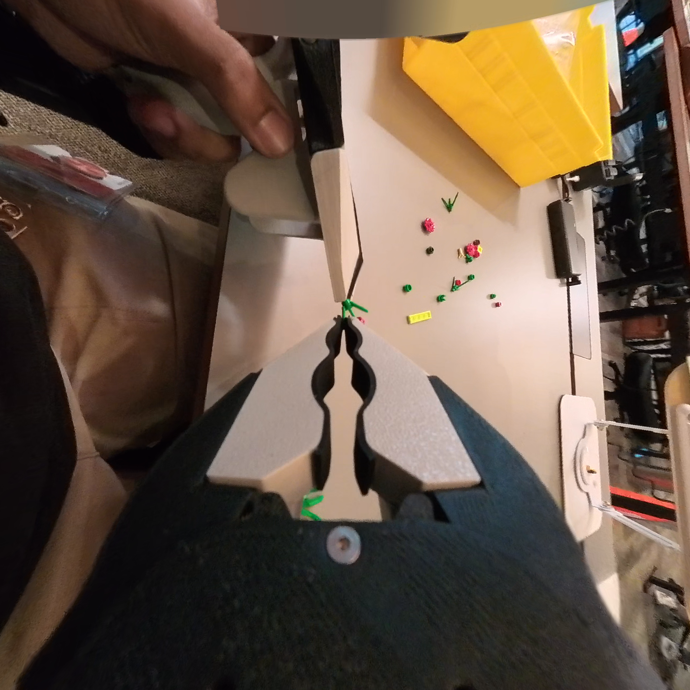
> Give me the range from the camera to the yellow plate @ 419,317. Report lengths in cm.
28.3 centimeters
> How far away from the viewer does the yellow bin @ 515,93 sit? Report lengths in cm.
30.3 centimeters
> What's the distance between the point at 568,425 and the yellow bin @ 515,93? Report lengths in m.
0.465 meters
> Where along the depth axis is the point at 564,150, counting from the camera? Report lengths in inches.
14.3 inches
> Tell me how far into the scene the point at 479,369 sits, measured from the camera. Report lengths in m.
0.341 meters
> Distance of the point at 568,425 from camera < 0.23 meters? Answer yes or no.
no
